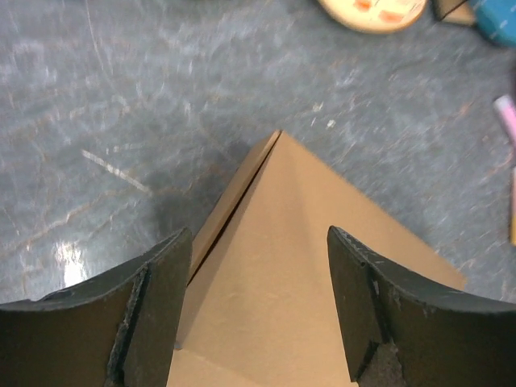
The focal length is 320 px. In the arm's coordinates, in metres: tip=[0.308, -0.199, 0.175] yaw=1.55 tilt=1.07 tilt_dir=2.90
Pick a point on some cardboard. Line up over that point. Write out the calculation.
Cardboard: pixel (259, 326)
Where the gripper would land: (224, 236)
Error right in the image ≈ 0.021 m
Error up in the image ≈ -0.057 m
Image right, in the arm's axes = (cos(yaw), sin(yaw)) = (cos(1.55), sin(1.55)) = (0.021, 1.000)
Image up, in the arm's axes = (-sin(yaw), cos(yaw)) = (-1.000, 0.021)
Move = error right × image right + error up × image up = 0.021 × (0.021, 1.000) + (-0.057) × (-1.000, 0.021) = (0.057, 0.020) m
Target = tip + move = (0.308, -0.199) + (0.057, 0.020) = (0.365, -0.179) m
Length of the move = √(0.057² + 0.020²) = 0.060 m
Already lined up (within 0.02 m)? 0.060 ≥ 0.02, so no
